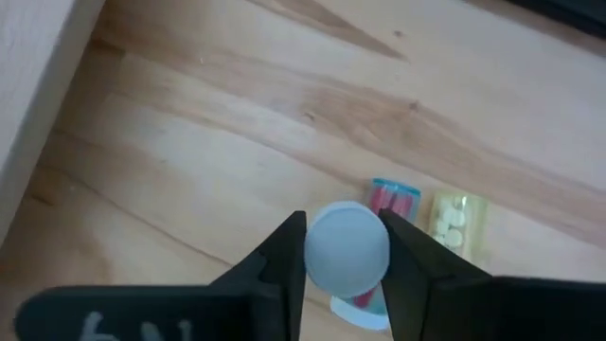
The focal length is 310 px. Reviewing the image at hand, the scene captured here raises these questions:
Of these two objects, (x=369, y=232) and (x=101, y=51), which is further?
(x=101, y=51)

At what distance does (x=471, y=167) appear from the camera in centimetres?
15.1

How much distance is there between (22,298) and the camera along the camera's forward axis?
0.154m

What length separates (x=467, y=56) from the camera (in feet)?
0.499

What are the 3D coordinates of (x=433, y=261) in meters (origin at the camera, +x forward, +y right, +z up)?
(0.068, 0.027, -0.020)

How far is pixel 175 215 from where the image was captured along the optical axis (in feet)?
0.504

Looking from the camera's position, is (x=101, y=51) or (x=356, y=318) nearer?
(x=356, y=318)

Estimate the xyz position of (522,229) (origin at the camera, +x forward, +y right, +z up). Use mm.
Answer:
(149, 104, -29)

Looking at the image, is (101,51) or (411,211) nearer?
(411,211)

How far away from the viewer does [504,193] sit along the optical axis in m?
0.150

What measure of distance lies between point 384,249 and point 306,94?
0.319ft

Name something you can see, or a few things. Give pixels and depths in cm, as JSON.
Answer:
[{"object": "small white-capped medicine bottle", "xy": [347, 248], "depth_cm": 8.8}]

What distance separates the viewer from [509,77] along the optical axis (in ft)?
0.496

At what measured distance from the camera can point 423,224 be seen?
0.150 metres

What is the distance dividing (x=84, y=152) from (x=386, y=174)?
0.505ft

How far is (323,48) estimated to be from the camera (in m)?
0.154

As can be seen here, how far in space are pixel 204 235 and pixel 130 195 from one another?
1.70 inches

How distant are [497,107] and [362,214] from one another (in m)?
0.108
